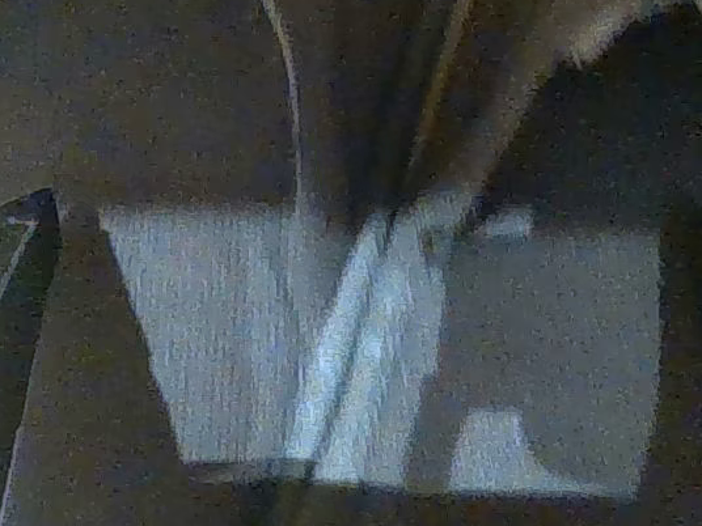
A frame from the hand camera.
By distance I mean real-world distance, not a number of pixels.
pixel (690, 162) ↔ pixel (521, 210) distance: 20 mm.
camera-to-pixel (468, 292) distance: 96 mm.
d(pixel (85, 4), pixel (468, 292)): 59 mm.
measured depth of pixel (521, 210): 97 mm.
